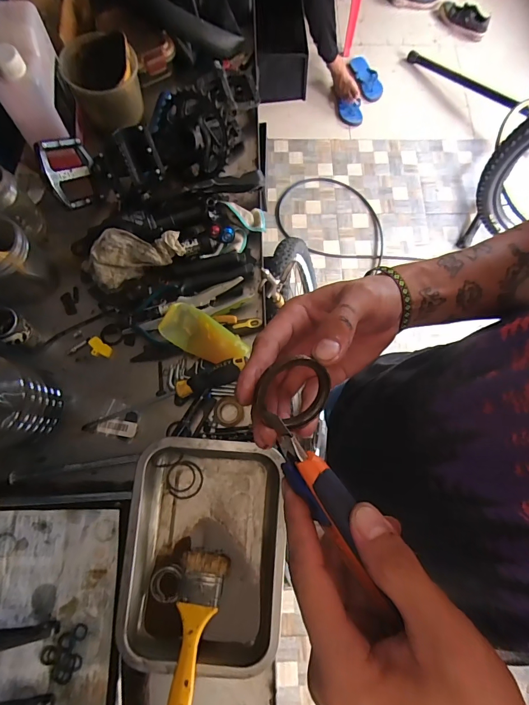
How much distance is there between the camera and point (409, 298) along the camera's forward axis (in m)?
0.298

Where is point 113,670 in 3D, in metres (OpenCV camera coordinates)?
(-0.183, 0.385, 0.439)

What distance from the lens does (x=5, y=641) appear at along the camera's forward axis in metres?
0.413

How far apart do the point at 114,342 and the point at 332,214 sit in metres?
1.371

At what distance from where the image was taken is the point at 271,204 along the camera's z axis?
1.648 meters

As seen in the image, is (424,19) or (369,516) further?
(424,19)

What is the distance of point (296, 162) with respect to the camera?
66.97 inches

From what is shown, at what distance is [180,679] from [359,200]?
1736mm

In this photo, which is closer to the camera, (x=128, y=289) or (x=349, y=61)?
(x=128, y=289)

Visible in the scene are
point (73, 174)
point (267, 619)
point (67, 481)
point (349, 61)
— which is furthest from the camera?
point (349, 61)

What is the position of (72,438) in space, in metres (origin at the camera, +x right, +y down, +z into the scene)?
(-0.270, 0.121, 0.509)

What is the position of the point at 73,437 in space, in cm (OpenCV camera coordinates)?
(-26.9, 12.0, 51.0)

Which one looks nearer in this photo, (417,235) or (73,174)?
(73,174)

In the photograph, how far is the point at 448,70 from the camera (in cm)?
190.0

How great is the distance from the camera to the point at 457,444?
28.9 cm

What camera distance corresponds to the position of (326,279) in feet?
5.101

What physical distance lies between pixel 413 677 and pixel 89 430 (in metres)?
0.473

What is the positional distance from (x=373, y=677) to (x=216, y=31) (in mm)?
850

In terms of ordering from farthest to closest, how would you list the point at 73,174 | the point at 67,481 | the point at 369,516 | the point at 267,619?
the point at 73,174 > the point at 67,481 > the point at 267,619 > the point at 369,516

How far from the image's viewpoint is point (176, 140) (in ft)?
1.788

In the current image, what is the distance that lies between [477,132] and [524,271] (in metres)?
1.927

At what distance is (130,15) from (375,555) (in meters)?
0.799

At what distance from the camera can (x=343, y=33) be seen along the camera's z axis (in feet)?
6.600
